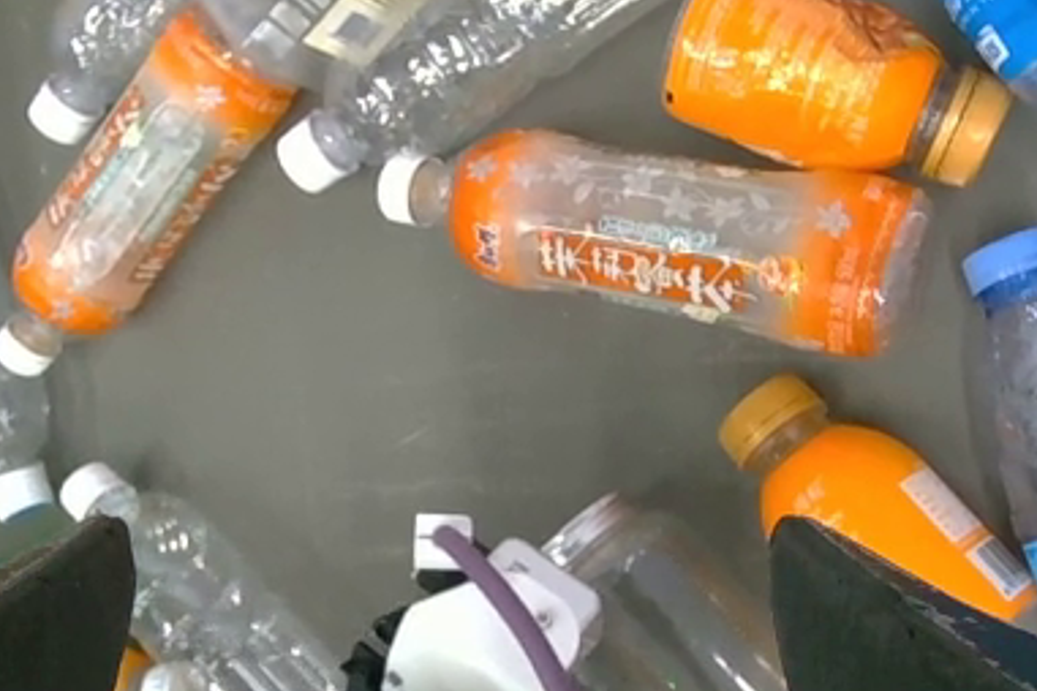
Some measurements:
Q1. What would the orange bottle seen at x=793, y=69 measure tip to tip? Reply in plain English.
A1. End to end, the orange bottle seen at x=793, y=69 spans about 4.5 in.

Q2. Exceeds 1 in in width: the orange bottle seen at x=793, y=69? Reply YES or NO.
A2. YES

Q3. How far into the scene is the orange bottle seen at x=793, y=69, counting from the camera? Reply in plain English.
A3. The distance between the lens and the orange bottle seen at x=793, y=69 is 14.4 in.

